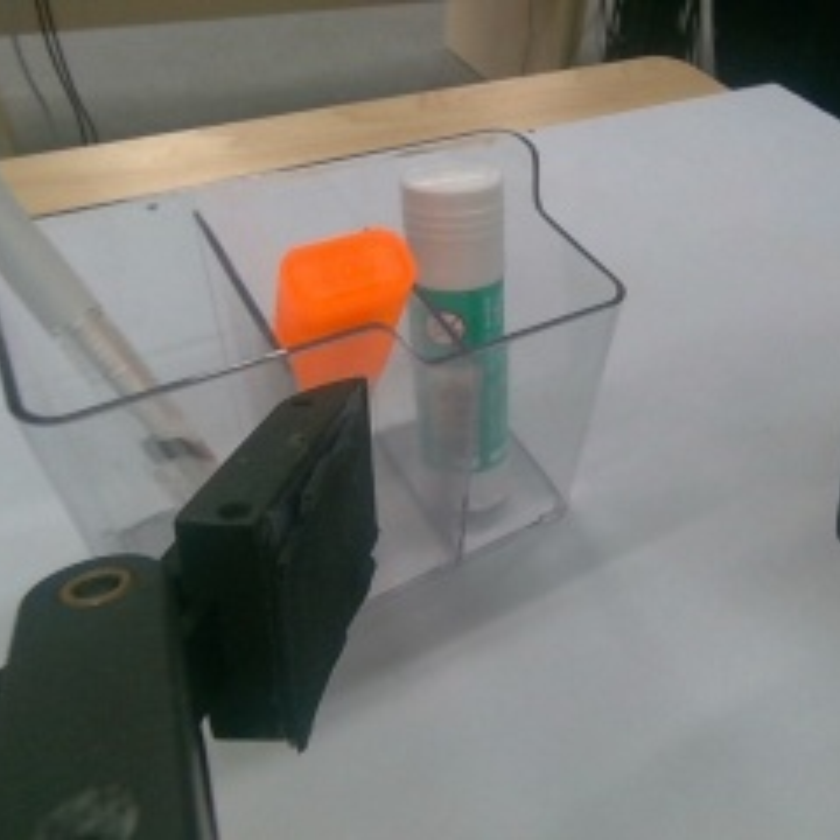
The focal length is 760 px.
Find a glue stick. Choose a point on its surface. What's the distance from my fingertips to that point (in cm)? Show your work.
Where the fingertips would meet: at (600, 433), depth ≈ 11.2 cm
Glue stick: at (453, 190), depth ≈ 18.2 cm
Ahead = object depth - fingertip depth = 18.2 - 11.2 = 7.0 cm
Right of the fingertips ≈ -2.9 cm
Down from the fingertips ≈ -5.7 cm
Distance = √(ahead² + right² + down²) = √(7.0² + (-2.9)² + (-5.7)²) = 9.5 cm
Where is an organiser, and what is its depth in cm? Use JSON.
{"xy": [173, 253], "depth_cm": 17.5}
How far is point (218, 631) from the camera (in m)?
0.07
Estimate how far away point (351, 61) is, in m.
2.08
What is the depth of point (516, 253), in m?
0.22
